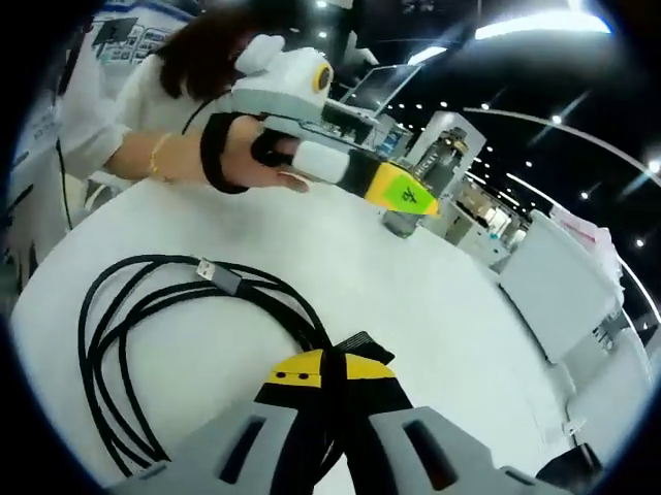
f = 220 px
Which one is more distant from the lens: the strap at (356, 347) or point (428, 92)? point (428, 92)
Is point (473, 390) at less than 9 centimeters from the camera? no
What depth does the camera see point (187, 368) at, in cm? around 8.4 centimeters
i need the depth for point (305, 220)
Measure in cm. around 28.7 centimeters
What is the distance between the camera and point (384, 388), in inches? around 2.7 inches
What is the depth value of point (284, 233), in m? around 0.239 meters
